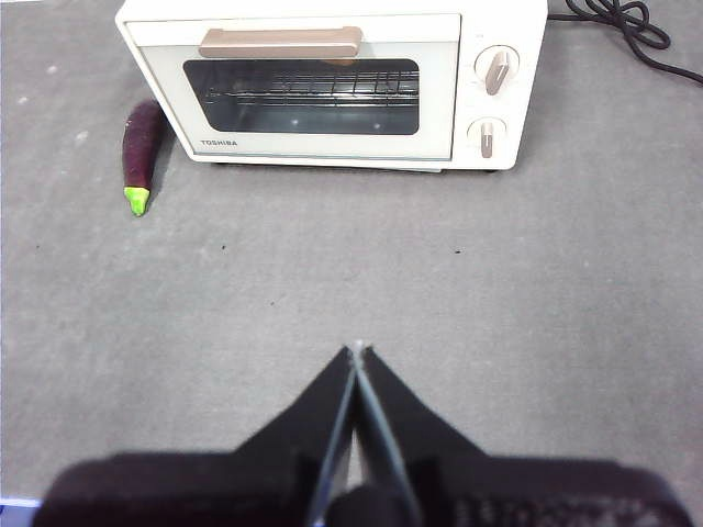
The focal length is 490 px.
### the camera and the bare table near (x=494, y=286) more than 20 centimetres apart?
Yes

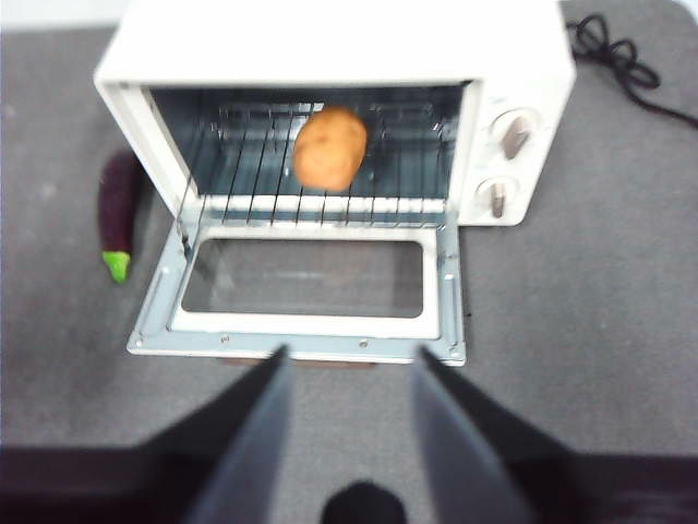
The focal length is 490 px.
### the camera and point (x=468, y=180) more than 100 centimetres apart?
No

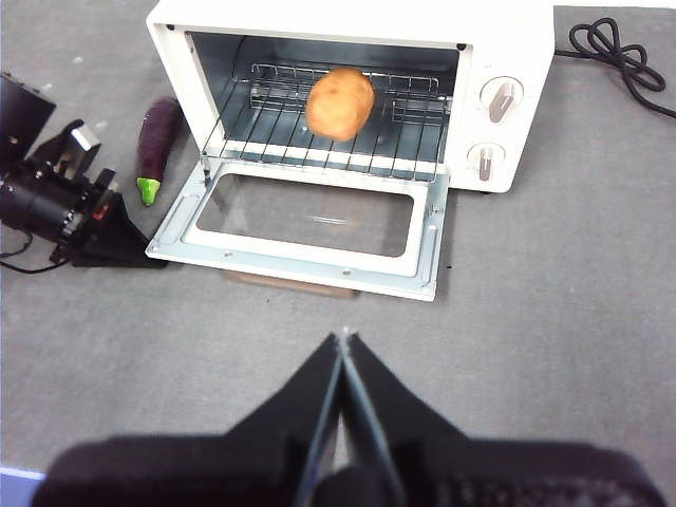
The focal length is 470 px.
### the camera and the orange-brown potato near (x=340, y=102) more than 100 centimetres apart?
No

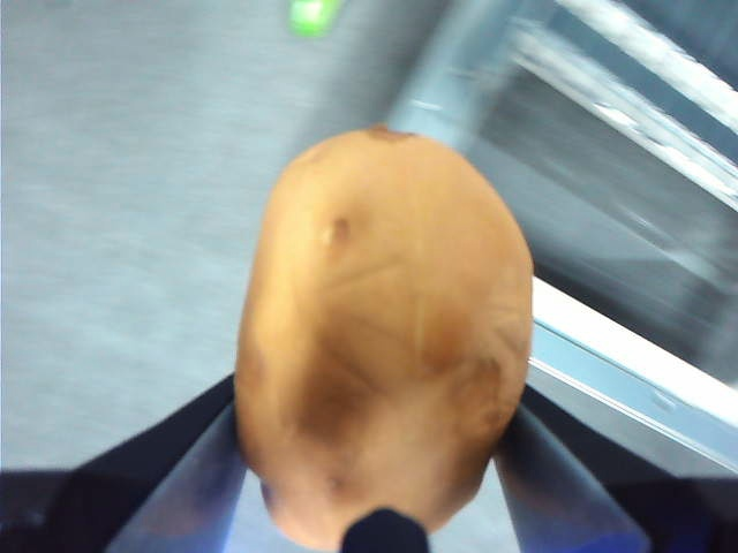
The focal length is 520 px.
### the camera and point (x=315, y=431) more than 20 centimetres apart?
No

